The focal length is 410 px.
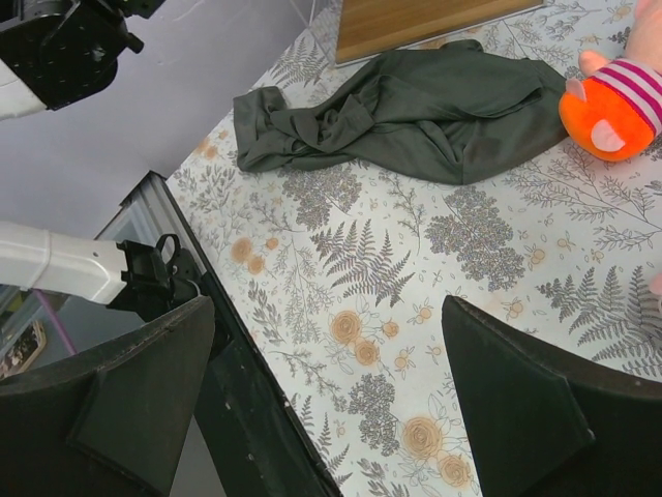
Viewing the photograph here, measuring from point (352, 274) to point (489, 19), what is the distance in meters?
0.384

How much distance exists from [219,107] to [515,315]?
632mm

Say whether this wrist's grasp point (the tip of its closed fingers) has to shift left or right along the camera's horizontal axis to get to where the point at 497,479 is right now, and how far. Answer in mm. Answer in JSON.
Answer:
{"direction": "right", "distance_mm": 42}

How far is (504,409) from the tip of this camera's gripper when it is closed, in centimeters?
7.1

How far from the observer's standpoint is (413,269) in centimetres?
47.5

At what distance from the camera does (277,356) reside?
524 millimetres

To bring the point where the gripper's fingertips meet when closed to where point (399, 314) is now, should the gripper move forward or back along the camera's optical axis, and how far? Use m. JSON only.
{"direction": "forward", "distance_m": 0.316}

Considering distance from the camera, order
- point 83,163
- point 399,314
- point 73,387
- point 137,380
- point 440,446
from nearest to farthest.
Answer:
point 73,387
point 137,380
point 440,446
point 399,314
point 83,163

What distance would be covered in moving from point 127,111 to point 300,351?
50.4cm

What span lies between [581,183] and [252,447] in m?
0.481

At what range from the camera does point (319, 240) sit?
55.2cm

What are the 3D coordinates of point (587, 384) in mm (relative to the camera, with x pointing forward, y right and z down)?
(70, 44, 23)

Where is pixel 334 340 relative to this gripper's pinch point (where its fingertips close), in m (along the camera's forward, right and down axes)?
(0.345, 0.005, 0.086)

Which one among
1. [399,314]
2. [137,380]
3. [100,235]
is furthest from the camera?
[100,235]

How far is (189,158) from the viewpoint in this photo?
2.450 feet

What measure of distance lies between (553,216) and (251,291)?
0.390 metres

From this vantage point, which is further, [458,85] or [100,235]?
[100,235]

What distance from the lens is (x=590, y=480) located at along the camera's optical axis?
67 mm

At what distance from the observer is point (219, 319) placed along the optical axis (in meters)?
0.587

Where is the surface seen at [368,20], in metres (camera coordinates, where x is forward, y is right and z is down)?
(0.624, 0.058, -0.360)

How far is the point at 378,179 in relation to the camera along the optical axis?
53.8 cm

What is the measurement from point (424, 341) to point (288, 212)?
0.890 feet

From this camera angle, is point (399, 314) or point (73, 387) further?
point (399, 314)

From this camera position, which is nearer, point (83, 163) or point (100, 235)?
point (83, 163)

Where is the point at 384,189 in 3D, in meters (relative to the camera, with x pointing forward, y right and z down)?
(0.528, 0.069, -0.082)

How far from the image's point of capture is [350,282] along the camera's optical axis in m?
0.509

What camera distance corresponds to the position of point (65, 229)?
76.8 cm
